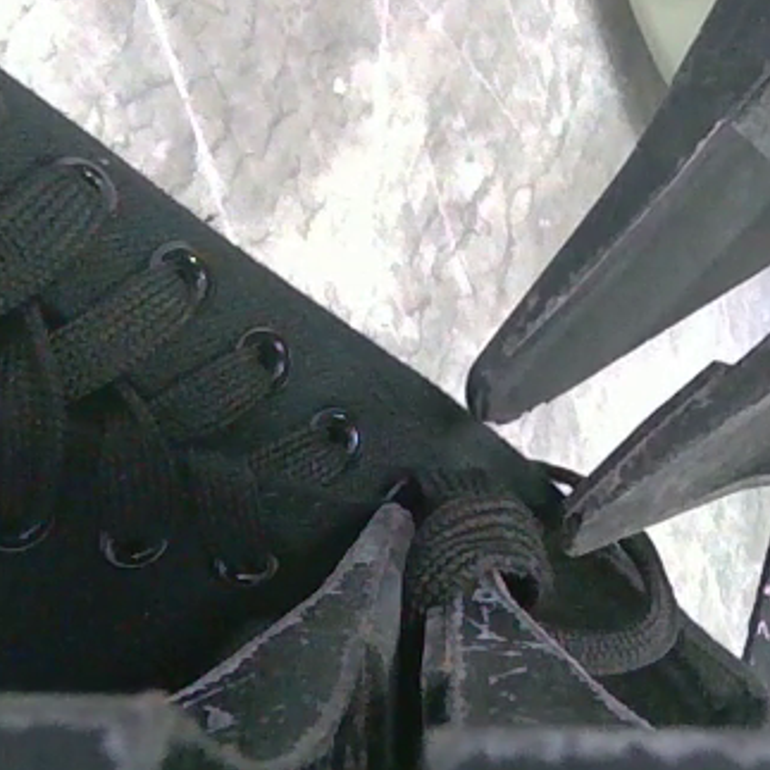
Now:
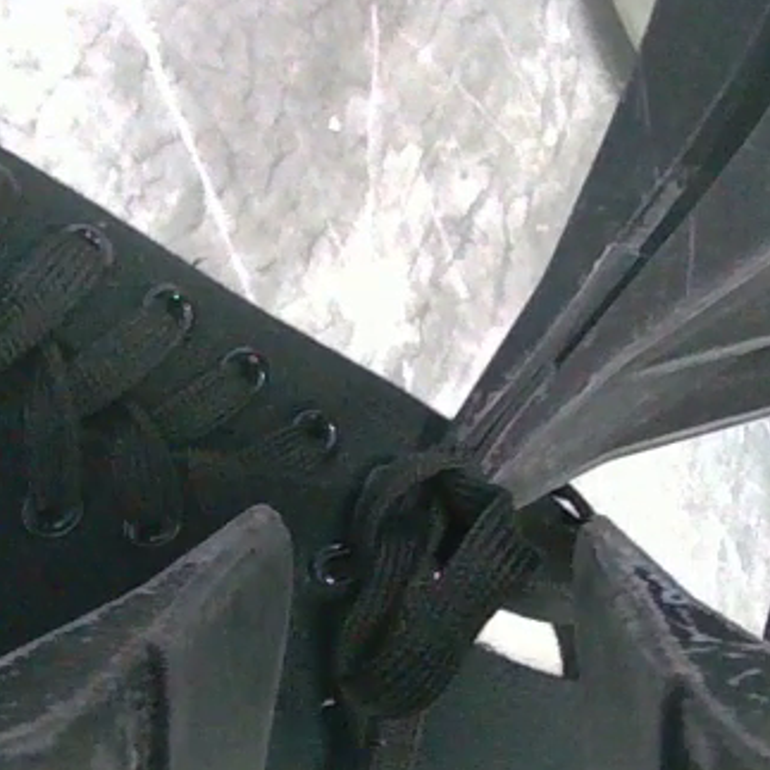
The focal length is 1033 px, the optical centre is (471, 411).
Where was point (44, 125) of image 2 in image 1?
[16, 47]
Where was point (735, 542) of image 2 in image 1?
[715, 571]
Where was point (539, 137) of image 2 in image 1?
[545, 125]
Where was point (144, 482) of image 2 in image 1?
[139, 488]
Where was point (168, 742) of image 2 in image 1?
on the gripper
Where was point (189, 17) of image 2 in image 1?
out of view
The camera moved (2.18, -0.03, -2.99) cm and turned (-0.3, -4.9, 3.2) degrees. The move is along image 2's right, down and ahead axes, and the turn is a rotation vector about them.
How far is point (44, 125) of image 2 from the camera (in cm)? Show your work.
Same point in image 1: (16, 47)
Lens distortion: small
Without the rotation = (16, 47) rotated by (0.3, 4.9, -3.2) degrees = (98, 76)
Shift in x = 98 - 44 = 54 px
Pixels from centre = 98 - 471 = -373 px
Depth = (focal length * move right - pixels from centre * move ahead) / shift = (1033 * 2.18 - (-373) * (-2.99)) / 54 = (2251.94 - 1115.27) / 54 = 1136.67 / 54 = 21.0 cm
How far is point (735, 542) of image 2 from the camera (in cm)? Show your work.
Same point in image 1: (715, 571)
Lens distortion: small
Without the rotation = (715, 571) rotated by (0.3, 4.9, -3.2) degrees = (819, 553)
Shift in x = 819 - 735 = 84 px
Pixels from centre = 819 - 471 = 348 px
Depth = (focal length * move right - pixels from centre * move ahead) / shift = (1033 * 2.18 - 348 * (-2.99)) / 84 = (2251.94 - (-1040.52)) / 84 = 3292.46 / 84 = 39.2 cm
